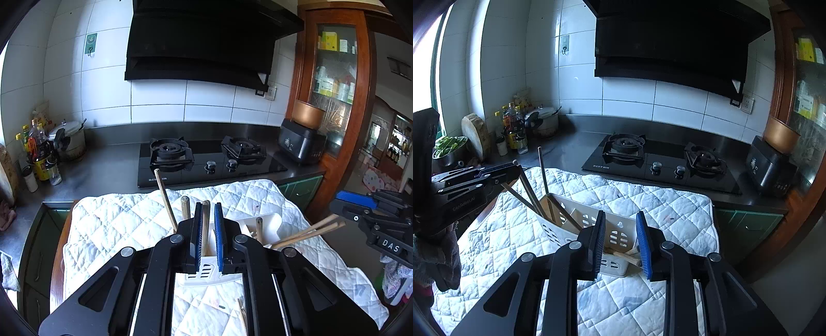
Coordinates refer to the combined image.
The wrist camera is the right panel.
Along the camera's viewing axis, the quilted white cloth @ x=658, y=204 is 0.483 m out.
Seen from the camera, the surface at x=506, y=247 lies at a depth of 0.313 m.
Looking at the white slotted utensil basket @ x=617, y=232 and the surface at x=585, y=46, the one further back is the surface at x=585, y=46.
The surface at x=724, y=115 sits 0.793 m from the camera.
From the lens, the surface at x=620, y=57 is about 0.713 m away.
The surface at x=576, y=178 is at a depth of 0.581 m.
